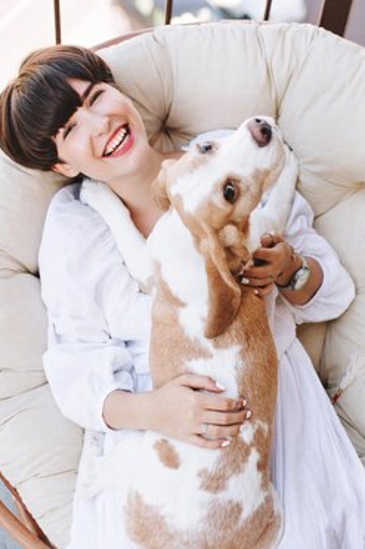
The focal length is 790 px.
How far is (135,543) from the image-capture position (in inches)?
56.4

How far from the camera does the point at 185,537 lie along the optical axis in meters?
1.37

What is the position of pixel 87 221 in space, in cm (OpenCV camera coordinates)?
(-21, -12, 173)

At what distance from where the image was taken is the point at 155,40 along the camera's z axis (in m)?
1.87

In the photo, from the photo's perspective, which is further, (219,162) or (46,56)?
(46,56)

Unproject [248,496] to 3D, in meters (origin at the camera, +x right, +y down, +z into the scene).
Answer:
(0.12, 0.39, 1.40)

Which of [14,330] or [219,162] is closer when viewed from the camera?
[219,162]

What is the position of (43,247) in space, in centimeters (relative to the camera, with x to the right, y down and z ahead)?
(-31, -6, 176)

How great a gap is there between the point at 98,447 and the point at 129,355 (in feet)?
0.67

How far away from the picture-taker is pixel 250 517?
1.41m

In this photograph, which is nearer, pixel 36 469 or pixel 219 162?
pixel 219 162

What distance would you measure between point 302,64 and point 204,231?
713mm

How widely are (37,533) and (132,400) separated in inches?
16.4

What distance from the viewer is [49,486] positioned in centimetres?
165

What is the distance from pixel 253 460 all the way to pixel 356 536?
341mm

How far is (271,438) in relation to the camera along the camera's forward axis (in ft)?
4.86

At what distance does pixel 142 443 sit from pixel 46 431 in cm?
30

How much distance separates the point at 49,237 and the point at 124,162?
0.25 metres

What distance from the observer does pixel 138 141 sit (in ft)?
5.39

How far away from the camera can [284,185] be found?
168 centimetres

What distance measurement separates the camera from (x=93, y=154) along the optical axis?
161cm
